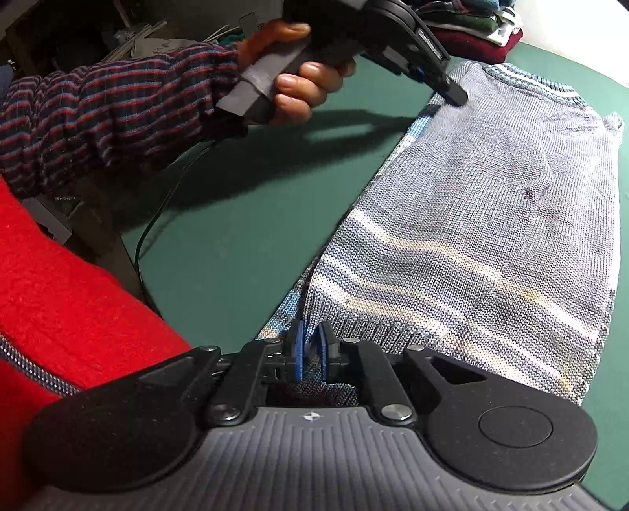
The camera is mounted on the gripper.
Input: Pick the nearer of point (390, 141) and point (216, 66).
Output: point (216, 66)
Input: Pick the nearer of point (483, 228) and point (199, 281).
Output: point (483, 228)
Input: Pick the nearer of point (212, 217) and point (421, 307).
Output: point (421, 307)
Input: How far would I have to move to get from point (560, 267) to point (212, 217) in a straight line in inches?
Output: 11.7
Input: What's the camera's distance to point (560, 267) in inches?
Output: 5.4
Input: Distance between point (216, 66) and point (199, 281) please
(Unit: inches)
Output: 7.3
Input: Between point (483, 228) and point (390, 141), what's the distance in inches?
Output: 5.7
